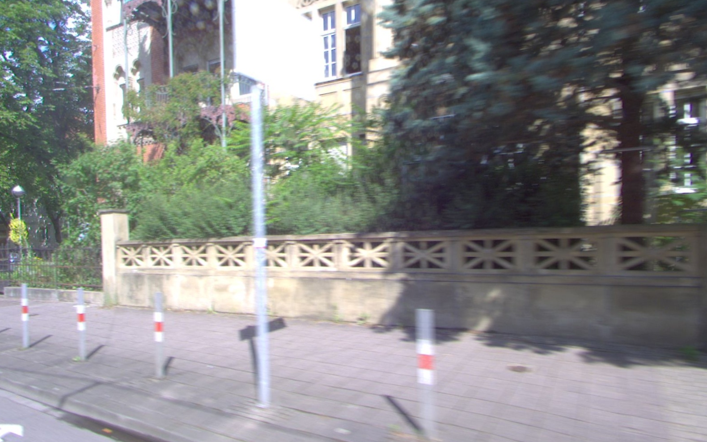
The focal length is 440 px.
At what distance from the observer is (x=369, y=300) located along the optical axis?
6773 mm

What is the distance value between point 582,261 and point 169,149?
1243 cm

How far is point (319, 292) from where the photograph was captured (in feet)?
23.5

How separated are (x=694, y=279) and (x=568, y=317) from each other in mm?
1372

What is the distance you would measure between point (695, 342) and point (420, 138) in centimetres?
396

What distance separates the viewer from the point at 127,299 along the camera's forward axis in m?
9.29

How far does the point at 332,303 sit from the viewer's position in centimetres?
706

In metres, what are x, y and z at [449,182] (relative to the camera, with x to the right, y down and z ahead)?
(1.70, -0.66, 7.91)

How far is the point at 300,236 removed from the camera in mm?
7370

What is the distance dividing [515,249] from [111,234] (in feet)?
27.1

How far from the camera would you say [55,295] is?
10.5 m

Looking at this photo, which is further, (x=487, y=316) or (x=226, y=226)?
(x=226, y=226)

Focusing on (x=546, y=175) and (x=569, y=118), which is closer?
(x=569, y=118)

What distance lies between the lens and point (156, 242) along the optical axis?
8.98m

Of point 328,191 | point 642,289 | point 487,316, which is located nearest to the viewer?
point 642,289

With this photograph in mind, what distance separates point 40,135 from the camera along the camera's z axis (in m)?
18.8

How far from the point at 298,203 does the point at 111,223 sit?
15.5ft

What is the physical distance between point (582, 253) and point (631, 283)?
62 cm

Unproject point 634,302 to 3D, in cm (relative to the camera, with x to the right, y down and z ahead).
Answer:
(334, 94, 527)

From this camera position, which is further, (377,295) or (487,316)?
(377,295)

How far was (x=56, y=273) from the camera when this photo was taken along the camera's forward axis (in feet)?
39.4

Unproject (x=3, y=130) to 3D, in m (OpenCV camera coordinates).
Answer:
(-14.97, -3.69, 18.54)

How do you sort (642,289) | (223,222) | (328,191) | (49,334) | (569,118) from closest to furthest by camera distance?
(569,118), (642,289), (49,334), (223,222), (328,191)
